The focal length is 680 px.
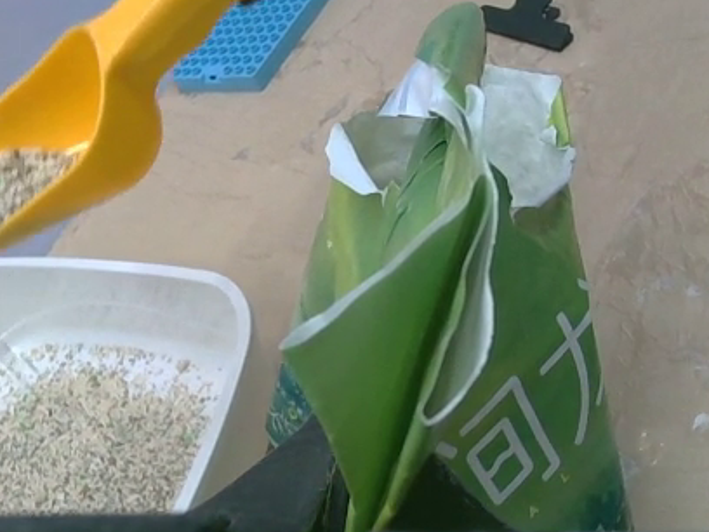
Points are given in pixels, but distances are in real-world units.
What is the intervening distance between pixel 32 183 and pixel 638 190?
0.338 meters

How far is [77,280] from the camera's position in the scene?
19.65 inches

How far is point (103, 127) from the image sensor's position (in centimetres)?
23.3

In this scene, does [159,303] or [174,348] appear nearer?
[159,303]

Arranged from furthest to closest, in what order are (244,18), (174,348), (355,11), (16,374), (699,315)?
(244,18)
(355,11)
(16,374)
(174,348)
(699,315)

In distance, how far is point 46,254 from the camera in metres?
0.674

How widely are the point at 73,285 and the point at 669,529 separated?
42.0 cm

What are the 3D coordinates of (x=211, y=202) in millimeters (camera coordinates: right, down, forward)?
(-124, -55, 604)

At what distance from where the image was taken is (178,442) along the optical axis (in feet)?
1.487

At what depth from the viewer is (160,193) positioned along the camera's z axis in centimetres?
65.0

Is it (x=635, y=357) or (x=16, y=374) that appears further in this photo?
(x=16, y=374)

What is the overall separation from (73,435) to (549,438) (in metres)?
0.418

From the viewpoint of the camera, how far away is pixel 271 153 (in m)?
0.611

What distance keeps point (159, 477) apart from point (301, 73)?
0.403 m

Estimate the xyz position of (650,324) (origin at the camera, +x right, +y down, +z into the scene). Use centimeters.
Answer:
(16.3, 3.2, 36.0)

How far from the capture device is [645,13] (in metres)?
0.514

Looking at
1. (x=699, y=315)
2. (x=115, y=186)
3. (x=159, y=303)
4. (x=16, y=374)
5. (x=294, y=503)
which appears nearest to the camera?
(x=294, y=503)

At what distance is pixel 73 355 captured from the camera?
554mm

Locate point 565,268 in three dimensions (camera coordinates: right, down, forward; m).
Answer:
(0.057, 0.001, 0.180)

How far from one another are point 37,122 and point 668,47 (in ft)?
1.390

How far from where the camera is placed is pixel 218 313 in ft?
1.427

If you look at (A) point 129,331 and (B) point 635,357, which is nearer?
(B) point 635,357

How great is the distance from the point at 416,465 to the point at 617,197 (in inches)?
14.72
